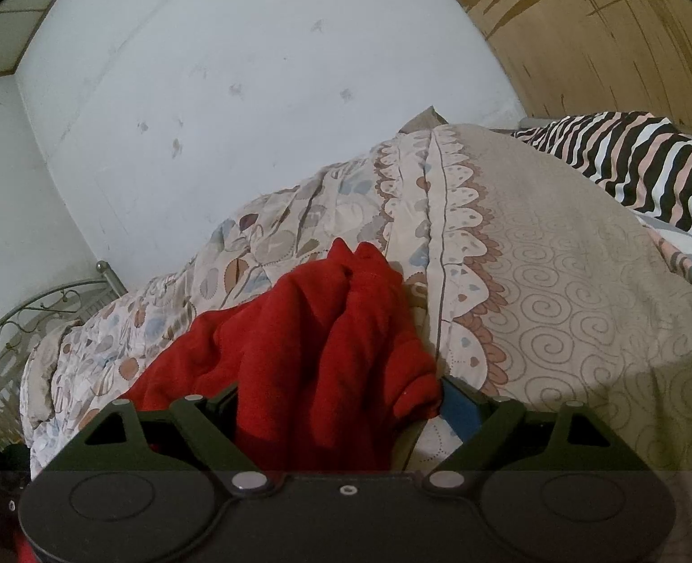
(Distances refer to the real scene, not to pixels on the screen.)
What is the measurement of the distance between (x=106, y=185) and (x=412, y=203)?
184.6 cm

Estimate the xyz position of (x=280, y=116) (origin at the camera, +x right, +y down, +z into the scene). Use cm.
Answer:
(-26.4, -66.8, 123.1)

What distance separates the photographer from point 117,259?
65.63 inches

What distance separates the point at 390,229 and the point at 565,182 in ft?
0.615

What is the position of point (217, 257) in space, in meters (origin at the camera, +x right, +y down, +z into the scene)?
(-0.224, -0.044, 0.559)

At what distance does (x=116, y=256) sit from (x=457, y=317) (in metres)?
2.064

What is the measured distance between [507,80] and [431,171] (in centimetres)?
103.4

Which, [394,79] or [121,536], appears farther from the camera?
[394,79]

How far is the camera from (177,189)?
4.686ft

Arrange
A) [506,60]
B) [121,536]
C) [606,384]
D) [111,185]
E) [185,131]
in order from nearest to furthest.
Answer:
1. [121,536]
2. [606,384]
3. [506,60]
4. [185,131]
5. [111,185]

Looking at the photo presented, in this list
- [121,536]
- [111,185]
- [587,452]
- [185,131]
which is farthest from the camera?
[111,185]

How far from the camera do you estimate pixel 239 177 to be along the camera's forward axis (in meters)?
1.368

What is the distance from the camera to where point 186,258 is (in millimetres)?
1586

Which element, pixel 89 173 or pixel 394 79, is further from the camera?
pixel 89 173

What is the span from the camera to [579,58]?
0.505 metres

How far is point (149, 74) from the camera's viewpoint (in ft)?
3.891

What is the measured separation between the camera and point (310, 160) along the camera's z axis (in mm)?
1296

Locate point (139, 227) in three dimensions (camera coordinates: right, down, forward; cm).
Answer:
(-110.7, -30.3, 155.0)

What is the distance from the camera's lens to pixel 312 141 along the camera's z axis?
1.262 m

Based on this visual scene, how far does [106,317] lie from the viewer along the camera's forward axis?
0.760m

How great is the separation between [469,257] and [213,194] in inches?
56.67

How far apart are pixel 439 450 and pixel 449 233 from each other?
0.188 meters

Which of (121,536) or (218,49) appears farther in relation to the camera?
(218,49)
